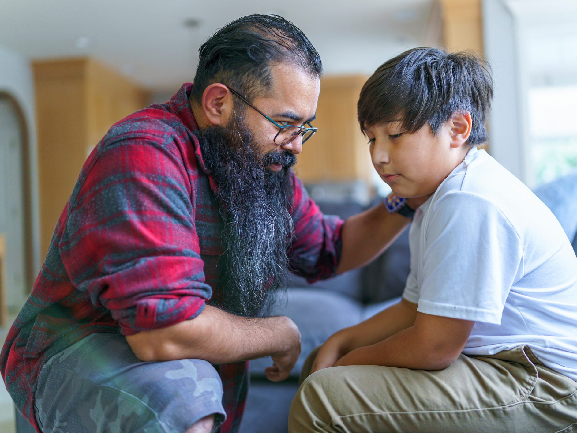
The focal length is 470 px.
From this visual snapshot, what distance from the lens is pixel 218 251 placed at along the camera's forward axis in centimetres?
108

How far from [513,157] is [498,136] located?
247 mm

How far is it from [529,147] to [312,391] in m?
4.30

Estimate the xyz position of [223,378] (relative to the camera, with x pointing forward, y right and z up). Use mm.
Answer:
(1170, -160, -397)

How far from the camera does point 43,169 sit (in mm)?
6164

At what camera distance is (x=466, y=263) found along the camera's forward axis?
82cm

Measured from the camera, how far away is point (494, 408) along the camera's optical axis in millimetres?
841

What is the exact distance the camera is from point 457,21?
4.60m

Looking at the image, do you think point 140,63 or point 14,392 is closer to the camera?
point 14,392

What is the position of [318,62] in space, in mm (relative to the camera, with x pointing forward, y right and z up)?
(1135, 73, 368)

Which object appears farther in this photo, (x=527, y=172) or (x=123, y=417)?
(x=527, y=172)

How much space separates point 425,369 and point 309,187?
271 inches

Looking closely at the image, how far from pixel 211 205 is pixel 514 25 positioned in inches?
176

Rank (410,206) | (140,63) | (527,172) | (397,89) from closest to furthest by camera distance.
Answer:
(397,89) < (410,206) < (527,172) < (140,63)

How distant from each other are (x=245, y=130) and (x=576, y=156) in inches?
266

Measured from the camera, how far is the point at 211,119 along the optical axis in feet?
3.57

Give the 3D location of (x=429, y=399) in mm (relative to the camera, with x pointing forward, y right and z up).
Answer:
(847, 253, -328)

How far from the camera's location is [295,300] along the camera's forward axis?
2176 millimetres

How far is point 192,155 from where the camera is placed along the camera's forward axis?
1.02 m

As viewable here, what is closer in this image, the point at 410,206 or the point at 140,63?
the point at 410,206

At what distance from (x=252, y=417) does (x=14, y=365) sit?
0.85 m

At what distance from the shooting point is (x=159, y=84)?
763cm

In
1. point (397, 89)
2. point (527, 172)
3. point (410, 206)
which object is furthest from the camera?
point (527, 172)
